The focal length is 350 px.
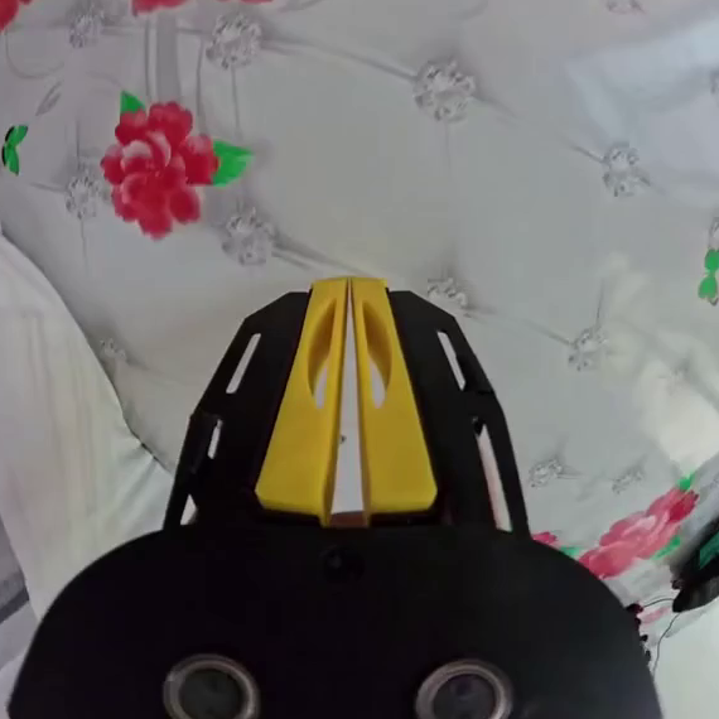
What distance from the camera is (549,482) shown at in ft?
0.995

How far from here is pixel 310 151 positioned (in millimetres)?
178

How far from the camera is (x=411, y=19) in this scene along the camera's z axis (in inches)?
5.42

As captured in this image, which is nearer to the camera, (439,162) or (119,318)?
(439,162)

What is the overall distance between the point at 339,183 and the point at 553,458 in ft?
0.925

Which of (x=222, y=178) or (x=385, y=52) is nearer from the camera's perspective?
(x=385, y=52)

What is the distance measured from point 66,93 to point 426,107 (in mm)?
255

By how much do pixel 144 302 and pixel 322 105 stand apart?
18.0 cm

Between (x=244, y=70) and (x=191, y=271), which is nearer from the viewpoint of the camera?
(x=244, y=70)

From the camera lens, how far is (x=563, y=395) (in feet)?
0.838

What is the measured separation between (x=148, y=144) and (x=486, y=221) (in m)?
0.221

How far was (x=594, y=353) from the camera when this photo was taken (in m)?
0.238

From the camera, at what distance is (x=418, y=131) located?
0.562 ft

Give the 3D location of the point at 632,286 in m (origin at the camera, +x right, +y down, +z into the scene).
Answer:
(0.199, -0.043, 0.212)

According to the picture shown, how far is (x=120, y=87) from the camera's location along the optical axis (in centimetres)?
15.2

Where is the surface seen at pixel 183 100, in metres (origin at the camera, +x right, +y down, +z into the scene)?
(-0.107, -0.154, 0.160)

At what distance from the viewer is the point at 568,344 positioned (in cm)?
23.5

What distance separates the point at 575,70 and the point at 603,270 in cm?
13.2

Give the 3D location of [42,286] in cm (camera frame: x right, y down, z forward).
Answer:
(-26.5, -4.8, 21.9)

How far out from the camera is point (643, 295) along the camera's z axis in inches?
8.47

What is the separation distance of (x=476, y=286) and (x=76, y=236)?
0.944ft
